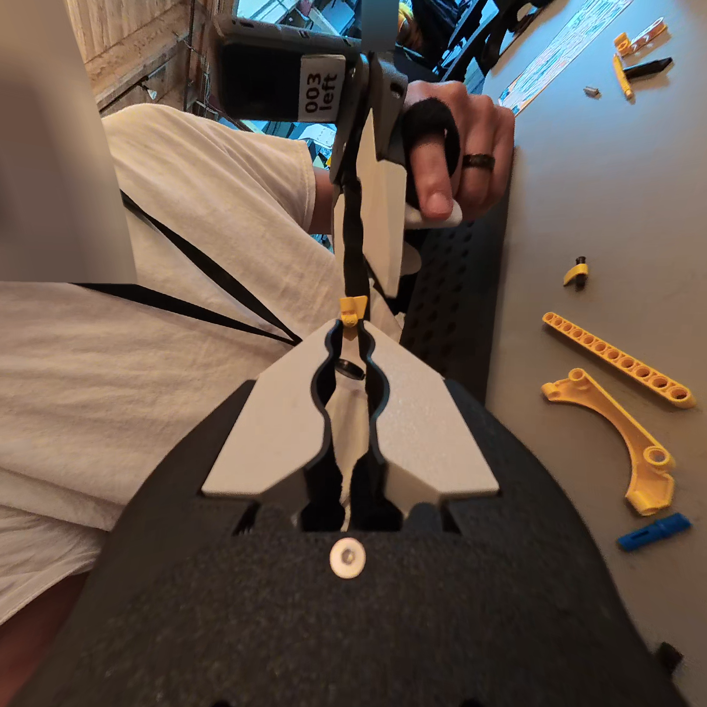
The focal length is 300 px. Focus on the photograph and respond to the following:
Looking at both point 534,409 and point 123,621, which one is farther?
point 534,409

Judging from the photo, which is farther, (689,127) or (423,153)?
(689,127)

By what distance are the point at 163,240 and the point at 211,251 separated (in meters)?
0.04

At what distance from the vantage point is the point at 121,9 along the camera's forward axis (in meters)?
3.13

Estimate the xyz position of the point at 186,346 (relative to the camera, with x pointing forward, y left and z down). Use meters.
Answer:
(0.267, 0.151, -0.006)

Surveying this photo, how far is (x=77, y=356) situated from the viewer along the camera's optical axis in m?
0.24

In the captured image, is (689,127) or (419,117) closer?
(419,117)

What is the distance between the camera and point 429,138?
0.16 m

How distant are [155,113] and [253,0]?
6.64m

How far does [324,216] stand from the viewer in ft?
1.41

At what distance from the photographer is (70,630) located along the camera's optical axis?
0.150 feet

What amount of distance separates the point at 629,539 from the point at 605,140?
0.29 metres

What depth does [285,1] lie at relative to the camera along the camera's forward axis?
15.627 feet

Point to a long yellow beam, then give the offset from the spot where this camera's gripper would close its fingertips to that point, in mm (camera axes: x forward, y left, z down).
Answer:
(616, 359), offset (-1, -135, 18)

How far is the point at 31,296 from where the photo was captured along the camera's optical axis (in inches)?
8.91

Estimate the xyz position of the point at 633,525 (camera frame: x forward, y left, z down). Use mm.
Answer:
(123, -117, 72)

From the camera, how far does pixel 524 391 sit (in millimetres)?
192

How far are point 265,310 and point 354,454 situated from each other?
0.566ft
